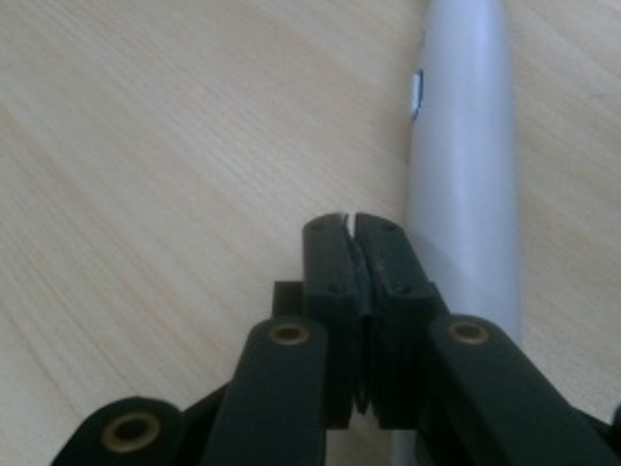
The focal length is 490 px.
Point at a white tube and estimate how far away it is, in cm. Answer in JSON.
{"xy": [464, 208], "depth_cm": 10.0}
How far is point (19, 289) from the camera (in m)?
0.132
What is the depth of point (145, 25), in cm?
16.2
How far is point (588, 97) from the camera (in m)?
0.141
